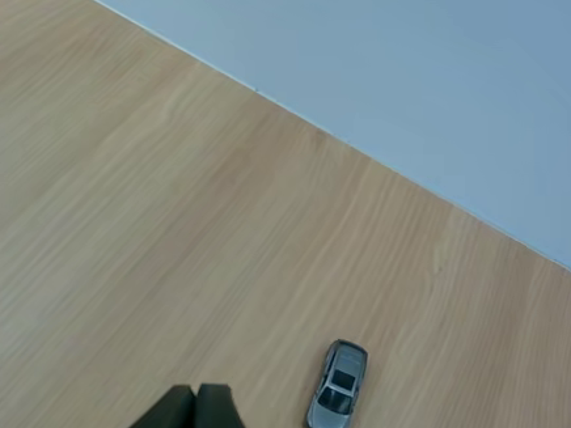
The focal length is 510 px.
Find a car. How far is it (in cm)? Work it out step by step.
Pixel: (328, 415)
Opposite edges: (318, 385), (357, 398)
Size in pixels = √((357 − 318)² + (398 − 385)²) = 41 px
True size ≈ 2.5 cm
Depth = focal length × true size / size in pixels = 510 × 2.5 / 41 = 31.1 cm
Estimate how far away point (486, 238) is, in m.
0.428
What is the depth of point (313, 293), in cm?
36.5
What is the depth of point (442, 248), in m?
0.412
